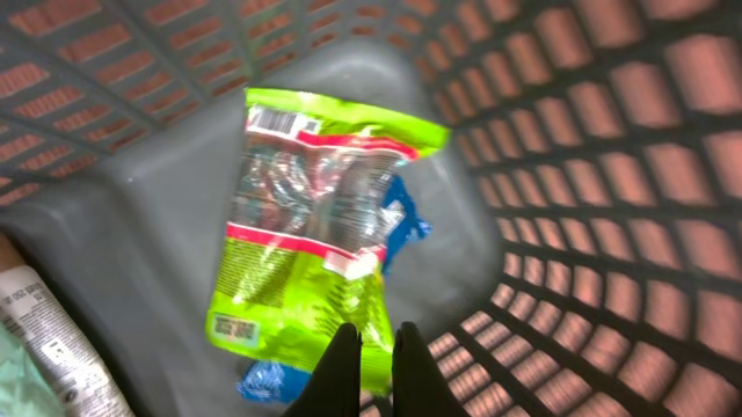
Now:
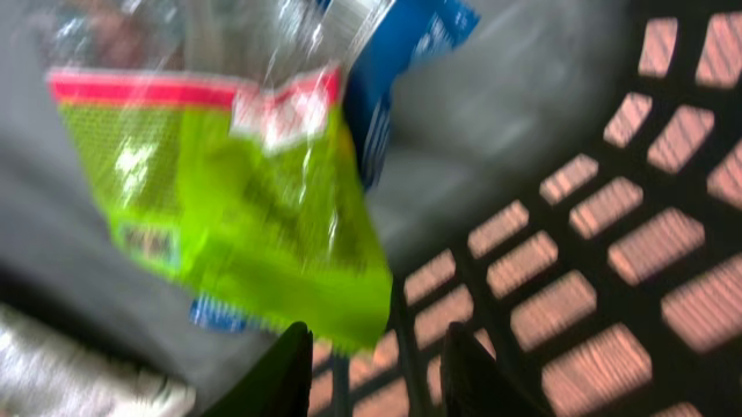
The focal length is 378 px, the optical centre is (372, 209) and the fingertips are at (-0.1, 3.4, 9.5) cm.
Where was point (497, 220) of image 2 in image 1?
[439, 341]
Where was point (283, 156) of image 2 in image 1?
[349, 282]
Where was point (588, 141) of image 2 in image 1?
[484, 304]
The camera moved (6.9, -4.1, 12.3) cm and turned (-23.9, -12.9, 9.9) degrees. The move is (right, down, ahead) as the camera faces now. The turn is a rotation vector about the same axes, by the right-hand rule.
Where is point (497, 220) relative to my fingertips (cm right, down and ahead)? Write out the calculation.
Match in image 1: (439, 341)
Lens distortion: small
Corrected for the turn = (439, 341) rotated by (23.9, 12.9, -9.9) degrees = (536, 161)
Parallax in y = 161 − 220 = -59 px
Pixels from centre = 161 − 209 = -48 px
Depth = (focal length × move down − pixels from centre × move ahead) / parallax = (378 × (-4.1) − (-48) × 12.3) / (-59) = (-1549.8 − (-590.4)) / (-59) = -959.4 / (-59) = 16.3 cm
Right of the camera = (x − centre x) × depth / focal length = (497 − 372) × 16.3 / 378 = 5.4 cm
Down from the camera = (y − centre y) × depth / focal length = (220 − 209) × 16.3 / 378 = 0.5 cm
Offset = (right, down, depth) − fingertips = (5.4, 0.5, 16.3) − (-0.1, 3.4, 9.5) = (5.5, -2.9, 6.8) cm
Would the fingertips close on that exact spot? no
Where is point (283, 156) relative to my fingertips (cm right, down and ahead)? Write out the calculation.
Match in image 1: (349, 282)
Lens distortion: small
Corrected for the turn = (349, 282) rotated by (23.9, 12.9, -9.9) degrees = (435, 117)
Parallax in x = 435 − 283 = 152 px
Pixels from centre = 435 − 372 = 63 px
Depth = (focal length × move right − pixels from centre × move ahead) / parallax = (378 × 6.9 − 63 × 12.3) / 152 = (2608.2 − 774.9) / 152 = 1833.3 / 152 = 12.1 cm
Right of the camera = (x − centre x) × depth / focal length = (283 − 372) × 12.1 / 378 = -2.8 cm
Down from the camera = (y − centre y) × depth / focal length = (156 − 209) × 12.1 / 378 = -1.7 cm
Offset = (right, down, depth) − fingertips = (-2.8, -1.7, 12.1) − (-0.1, 3.4, 9.5) = (-2.7, -5.1, 2.6) cm
Would the fingertips close on that exact spot? no
